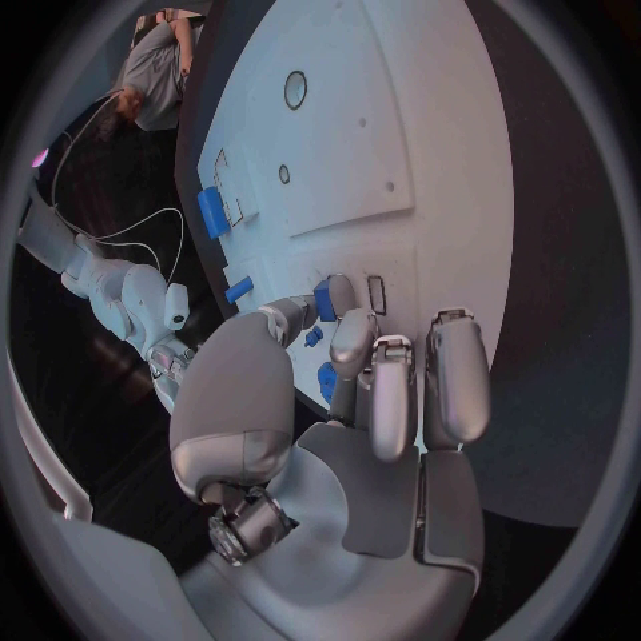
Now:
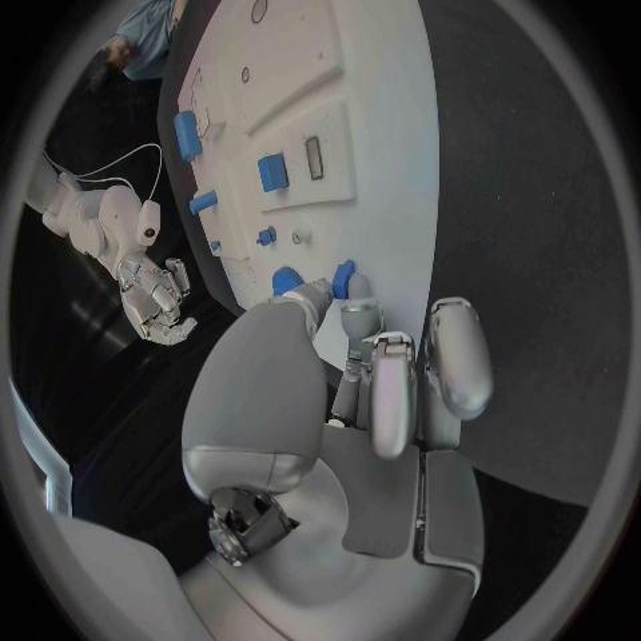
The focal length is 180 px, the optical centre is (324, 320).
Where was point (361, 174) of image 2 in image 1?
[424, 317]
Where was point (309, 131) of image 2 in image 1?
[372, 269]
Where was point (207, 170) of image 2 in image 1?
[238, 249]
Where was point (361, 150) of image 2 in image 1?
[427, 296]
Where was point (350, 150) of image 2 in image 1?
[416, 295]
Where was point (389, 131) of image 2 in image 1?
[458, 285]
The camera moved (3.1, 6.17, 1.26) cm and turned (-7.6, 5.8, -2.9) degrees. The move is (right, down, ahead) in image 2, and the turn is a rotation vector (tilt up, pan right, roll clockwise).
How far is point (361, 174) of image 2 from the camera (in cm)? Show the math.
In image 1: (424, 317)
Lens distortion: too large to triangulate
Estimated depth ≈ 9.9 cm
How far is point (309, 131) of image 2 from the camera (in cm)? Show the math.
In image 1: (372, 269)
Lens distortion: too large to triangulate
Estimated depth ≈ 9.6 cm
